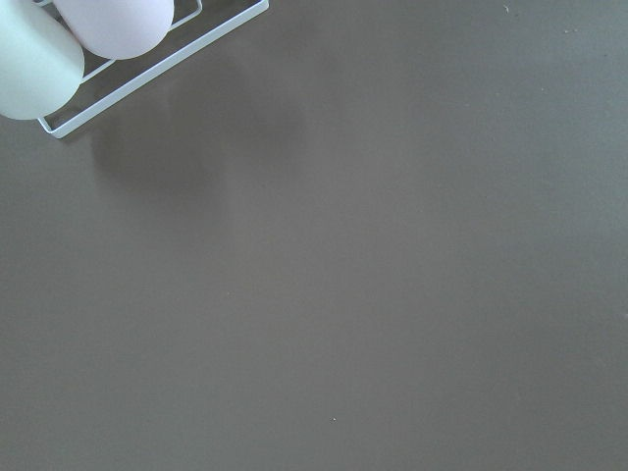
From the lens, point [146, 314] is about 394 mm away.
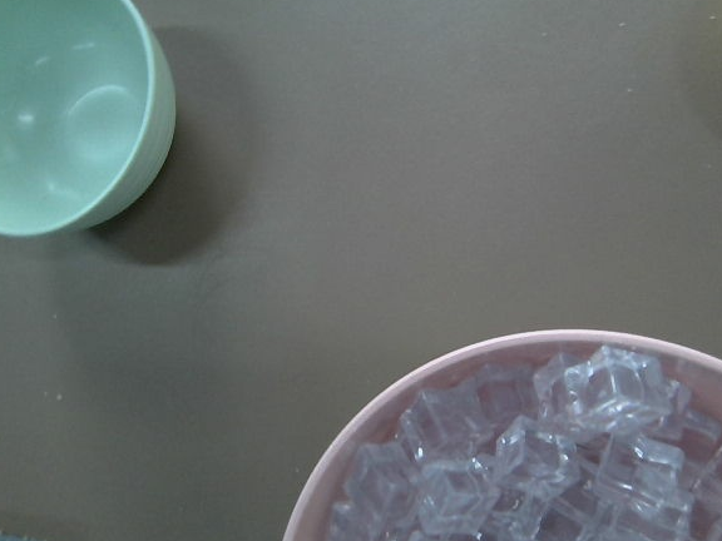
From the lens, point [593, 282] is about 272 mm away.
